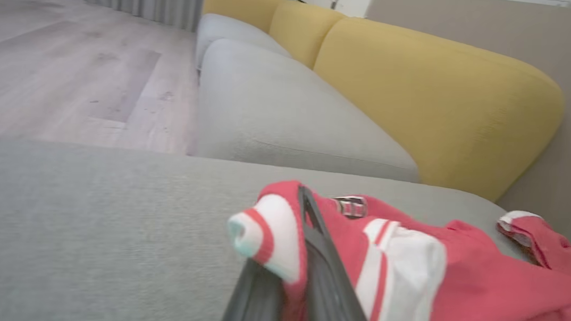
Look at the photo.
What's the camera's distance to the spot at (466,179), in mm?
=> 707 mm
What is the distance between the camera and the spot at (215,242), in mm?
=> 215 mm
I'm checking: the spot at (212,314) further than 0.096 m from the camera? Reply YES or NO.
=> YES
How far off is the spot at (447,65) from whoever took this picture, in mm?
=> 768 mm
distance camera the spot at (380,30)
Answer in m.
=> 1.122 m
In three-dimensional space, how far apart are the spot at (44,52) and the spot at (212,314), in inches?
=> 71.6 in
